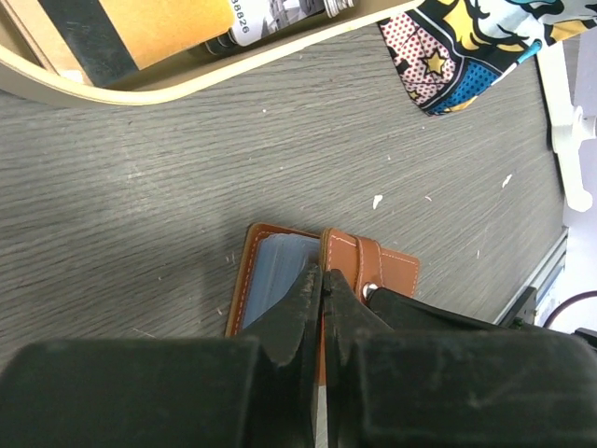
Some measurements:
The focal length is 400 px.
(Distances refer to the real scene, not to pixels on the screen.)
Question: How far is the point at (118, 231) from the point at (30, 367)?
Answer: about 0.109 metres

Question: How far is the point at (477, 107) from the point at (242, 83)?
Answer: about 0.235 metres

Question: How far is the point at (329, 105) from the point at (593, 205)?
Answer: about 0.623 metres

Question: Range to the point at (32, 403)?
Answer: about 0.032 metres

Question: Which is nearer to us in this shot, the point at (593, 205) or the point at (118, 231)?
Answer: the point at (118, 231)

